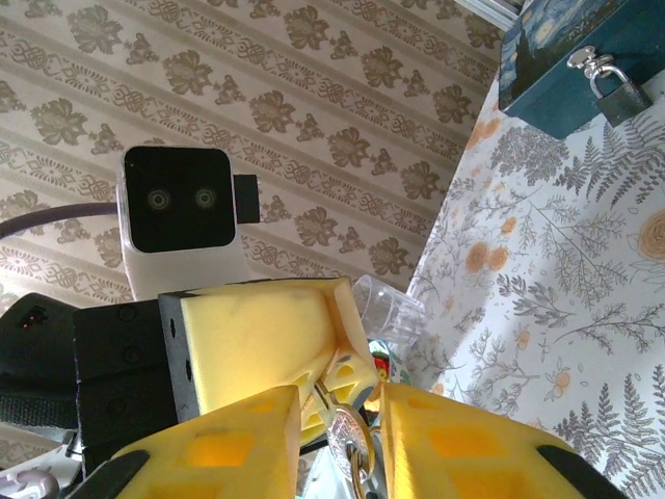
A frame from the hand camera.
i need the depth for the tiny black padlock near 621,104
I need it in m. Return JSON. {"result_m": 0.335}
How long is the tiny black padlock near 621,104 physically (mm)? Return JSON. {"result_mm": 51}
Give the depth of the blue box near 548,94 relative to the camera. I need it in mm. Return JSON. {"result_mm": 371}
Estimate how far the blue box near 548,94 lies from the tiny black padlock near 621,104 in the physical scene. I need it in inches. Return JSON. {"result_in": 2.4}
